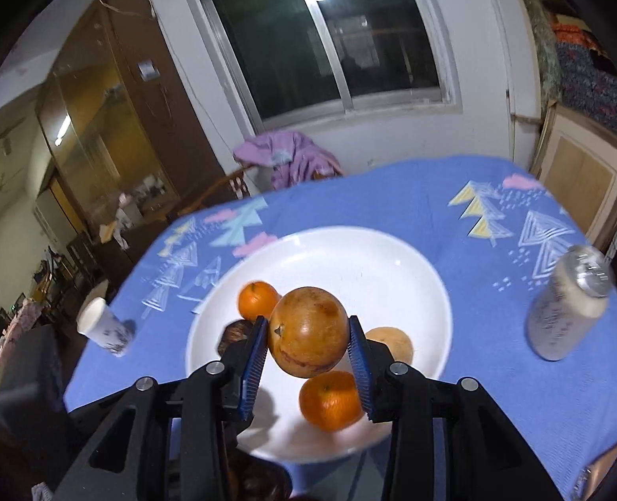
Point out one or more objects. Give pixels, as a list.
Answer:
- desk [511,380]

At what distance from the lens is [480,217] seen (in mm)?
270

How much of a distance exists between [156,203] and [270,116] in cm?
81.9

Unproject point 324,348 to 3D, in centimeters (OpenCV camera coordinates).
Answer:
(0.7, 4.1, 9.6)

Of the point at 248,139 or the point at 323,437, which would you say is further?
the point at 248,139

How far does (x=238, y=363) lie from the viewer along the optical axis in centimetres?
7.9

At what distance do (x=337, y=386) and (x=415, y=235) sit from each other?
221 mm

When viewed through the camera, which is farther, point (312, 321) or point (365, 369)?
point (312, 321)

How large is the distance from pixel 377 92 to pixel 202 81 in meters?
0.94

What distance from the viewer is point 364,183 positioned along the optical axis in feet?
1.38

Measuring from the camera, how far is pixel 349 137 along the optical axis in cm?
114.0

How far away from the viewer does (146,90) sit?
0.78 metres

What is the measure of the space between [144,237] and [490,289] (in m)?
1.38

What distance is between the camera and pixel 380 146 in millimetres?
1127

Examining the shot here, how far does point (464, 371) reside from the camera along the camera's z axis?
0.16m

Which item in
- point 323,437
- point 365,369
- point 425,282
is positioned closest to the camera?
point 365,369

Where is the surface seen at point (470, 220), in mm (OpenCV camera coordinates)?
(217, -43, 274)

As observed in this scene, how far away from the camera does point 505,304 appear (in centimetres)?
18.1
